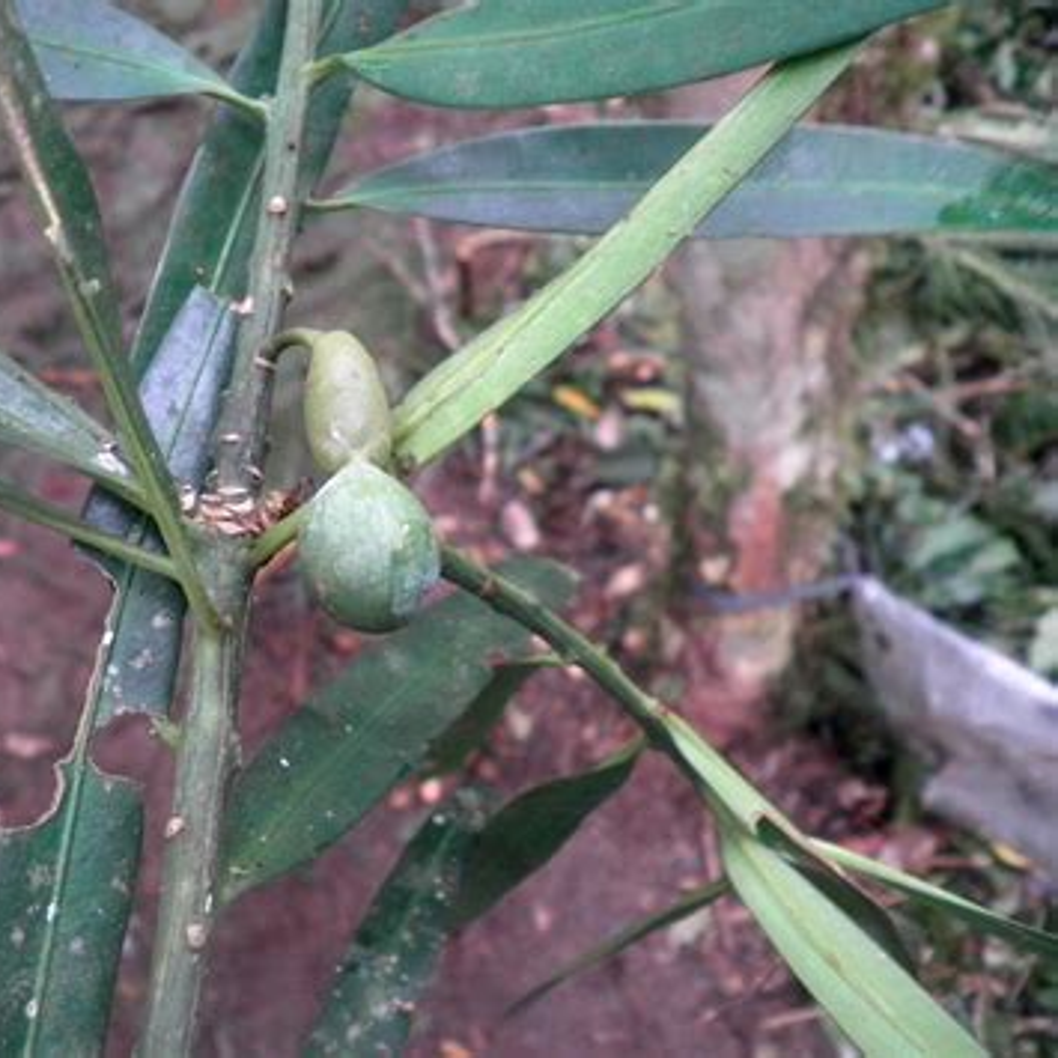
- Planning a pinch grasp: is the green seed cone seen at <368, 549> narrower than the 0.7 cm finger gap?
- no
- Give me the range from the camera to the green seed cone seen at <368, 549>. Measure in centimeters. Tell me briefly.
- I'd say 30.3 cm.
- Camera distance of the green leaf seen at <606, 263>, in centimeters? Tell me briefly.
- The depth is 32.1 cm.
